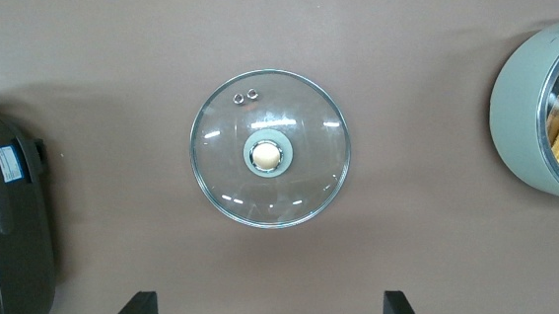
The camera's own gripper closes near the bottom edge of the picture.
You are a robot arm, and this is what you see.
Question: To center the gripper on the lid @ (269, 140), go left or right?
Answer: left

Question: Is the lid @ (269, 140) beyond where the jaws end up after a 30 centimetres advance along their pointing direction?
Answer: yes

